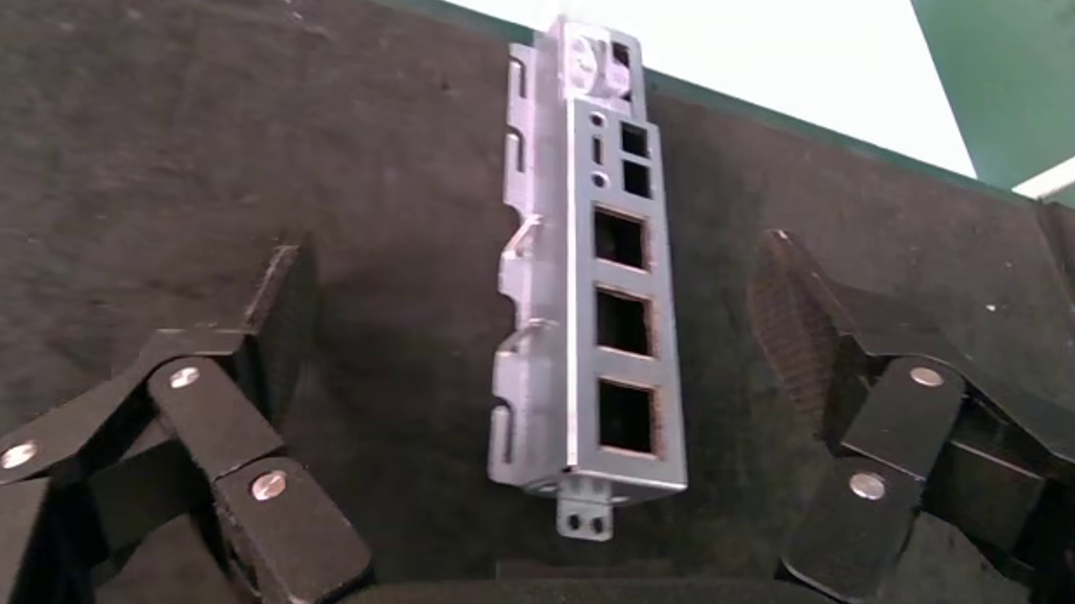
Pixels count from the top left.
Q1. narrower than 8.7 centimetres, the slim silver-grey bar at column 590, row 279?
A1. yes

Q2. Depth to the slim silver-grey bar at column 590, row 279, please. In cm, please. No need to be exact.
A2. 17 centimetres

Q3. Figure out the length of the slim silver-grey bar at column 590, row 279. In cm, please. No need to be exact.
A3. 13 centimetres

